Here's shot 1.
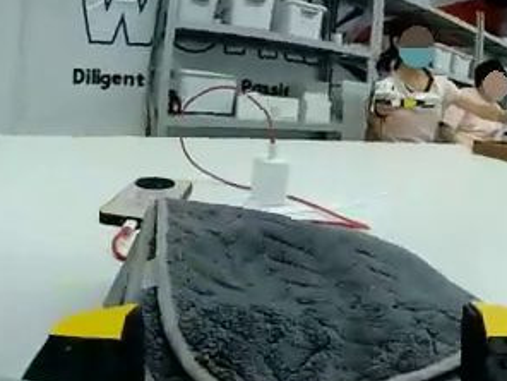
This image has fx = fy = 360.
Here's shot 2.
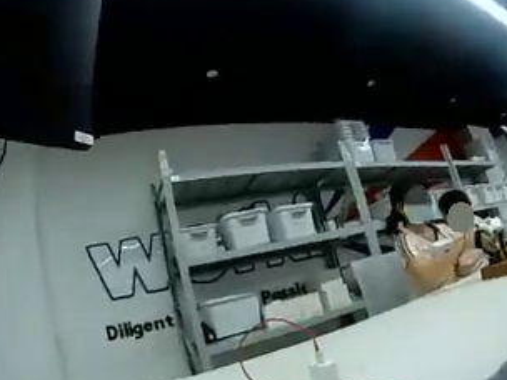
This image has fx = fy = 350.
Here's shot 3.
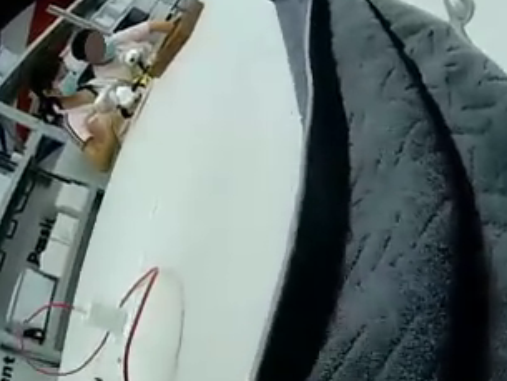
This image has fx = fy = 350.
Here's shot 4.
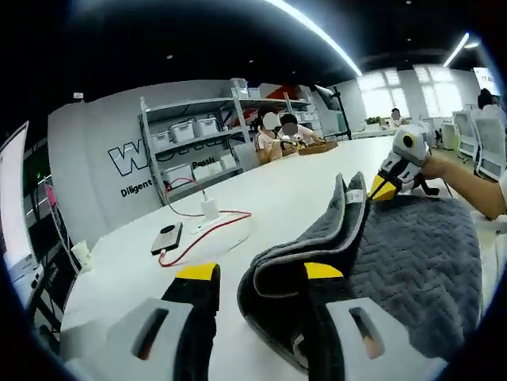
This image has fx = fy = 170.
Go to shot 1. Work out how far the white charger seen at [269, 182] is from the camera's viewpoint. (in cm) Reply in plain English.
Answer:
Looks like 45 cm.
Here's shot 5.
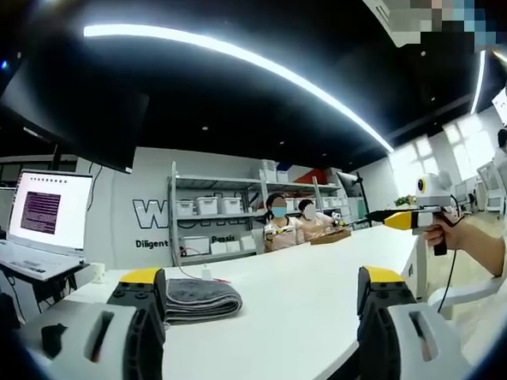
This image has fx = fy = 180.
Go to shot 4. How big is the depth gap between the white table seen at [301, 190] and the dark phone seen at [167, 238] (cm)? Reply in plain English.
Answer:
It's 11 cm farther away.
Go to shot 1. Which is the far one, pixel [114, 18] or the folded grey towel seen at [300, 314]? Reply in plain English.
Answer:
Looks like pixel [114, 18].
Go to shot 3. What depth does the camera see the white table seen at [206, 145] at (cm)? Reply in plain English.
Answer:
Depth: 47 cm.
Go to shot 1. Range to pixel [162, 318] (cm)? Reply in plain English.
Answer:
It's 13 cm away.
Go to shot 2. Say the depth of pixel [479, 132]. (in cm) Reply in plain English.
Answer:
463 cm from the camera.
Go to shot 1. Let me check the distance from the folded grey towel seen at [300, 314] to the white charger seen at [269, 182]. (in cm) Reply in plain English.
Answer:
31 cm
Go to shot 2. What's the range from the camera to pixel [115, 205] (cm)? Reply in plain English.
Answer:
About 268 cm from the camera.
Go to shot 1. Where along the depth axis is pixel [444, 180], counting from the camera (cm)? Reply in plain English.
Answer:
I'd say 66 cm.
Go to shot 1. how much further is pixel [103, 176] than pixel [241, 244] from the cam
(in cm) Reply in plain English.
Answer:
The gap is 33 cm.
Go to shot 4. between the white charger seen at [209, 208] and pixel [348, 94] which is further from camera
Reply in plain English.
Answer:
Pixel [348, 94] is more distant.
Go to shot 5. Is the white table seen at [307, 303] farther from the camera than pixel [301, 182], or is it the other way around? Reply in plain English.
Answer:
Farther: pixel [301, 182]
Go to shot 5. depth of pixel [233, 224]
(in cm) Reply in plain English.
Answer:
Maybe 326 cm.
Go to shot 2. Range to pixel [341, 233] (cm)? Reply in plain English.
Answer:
The camera is 258 cm from pixel [341, 233].
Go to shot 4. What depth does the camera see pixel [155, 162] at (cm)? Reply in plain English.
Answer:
171 cm from the camera.
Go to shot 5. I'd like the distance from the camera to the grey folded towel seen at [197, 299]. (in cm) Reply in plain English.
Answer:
32 cm, roughly.
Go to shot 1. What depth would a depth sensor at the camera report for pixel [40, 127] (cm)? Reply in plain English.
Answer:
Its depth is about 221 cm.
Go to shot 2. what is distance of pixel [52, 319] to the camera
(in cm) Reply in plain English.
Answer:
I'd estimate 215 cm.
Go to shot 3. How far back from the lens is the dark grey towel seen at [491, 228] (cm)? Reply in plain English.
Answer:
It's 13 cm away.
